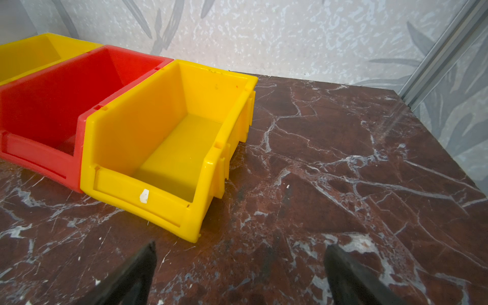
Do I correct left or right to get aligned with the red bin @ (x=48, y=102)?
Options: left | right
left
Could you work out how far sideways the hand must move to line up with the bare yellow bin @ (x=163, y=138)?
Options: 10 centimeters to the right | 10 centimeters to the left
10 centimeters to the left
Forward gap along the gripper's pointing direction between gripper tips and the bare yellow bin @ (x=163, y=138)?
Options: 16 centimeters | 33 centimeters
16 centimeters
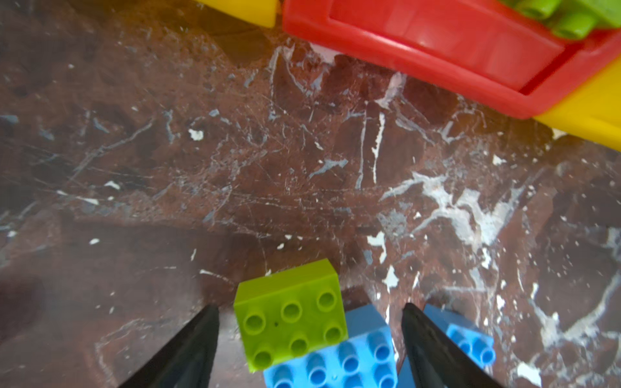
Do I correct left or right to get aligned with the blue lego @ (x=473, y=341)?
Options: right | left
right
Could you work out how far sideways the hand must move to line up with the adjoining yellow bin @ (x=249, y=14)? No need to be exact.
2 centimeters to the left
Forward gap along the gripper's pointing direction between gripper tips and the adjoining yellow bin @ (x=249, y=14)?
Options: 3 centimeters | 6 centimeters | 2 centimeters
3 centimeters
